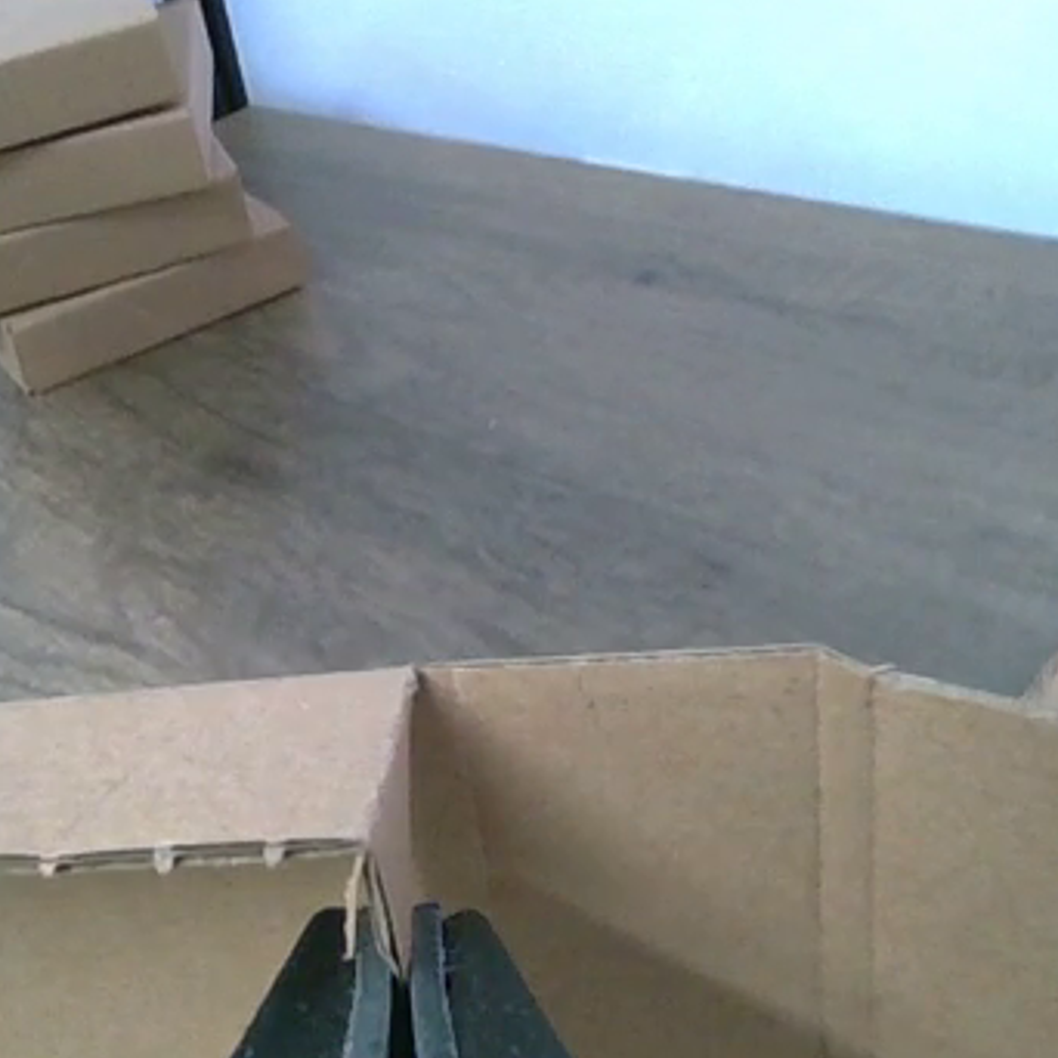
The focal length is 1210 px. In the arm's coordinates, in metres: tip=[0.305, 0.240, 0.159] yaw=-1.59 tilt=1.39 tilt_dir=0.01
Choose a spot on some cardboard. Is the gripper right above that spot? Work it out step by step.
Cardboard: pixel (54, 344)
Going straight down, the gripper lands at: (394, 983)
Gap right in the image ~ -0.164 m
Gap up in the image ~ 0.403 m
Image right, in the arm's axes = (cos(yaw), sin(yaw)) = (cos(-1.59), sin(-1.59)) = (-0.019, -1.000)
Image up, in the arm's axes = (-sin(yaw), cos(yaw)) = (1.000, -0.019)
Move = gap right * image right + gap up * image up = -0.164 * (-0.019, -1.000) + 0.403 * (1.000, -0.019) = (0.406, 0.156) m
Target = tip + move = (0.305, 0.240) + (0.406, 0.156) = (0.711, 0.396) m
Distance to move = sqrt(0.406**2 + 0.156**2) = 0.435 m
Lined up (within 0.02 m)? 0.435 >= 0.02, so no
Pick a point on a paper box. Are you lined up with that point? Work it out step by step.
Paper box: pixel (32, 267)
Going straight down, the gripper lands at: (394, 983)
Gap right in the image ~ -0.163 m
Gap up in the image ~ 0.409 m
Image right, in the arm's axes = (cos(yaw), sin(yaw)) = (cos(-1.59), sin(-1.59)) = (-0.019, -1.000)
Image up, in the arm's axes = (-sin(yaw), cos(yaw)) = (1.000, -0.019)
Move = gap right * image right + gap up * image up = -0.163 * (-0.019, -1.000) + 0.409 * (1.000, -0.019) = (0.412, 0.155) m
Target = tip + move = (0.305, 0.240) + (0.412, 0.155) = (0.717, 0.395) m
Distance to move = sqrt(0.412**2 + 0.155**2) = 0.440 m
Lined up (within 0.02 m)? 0.440 >= 0.02, so no
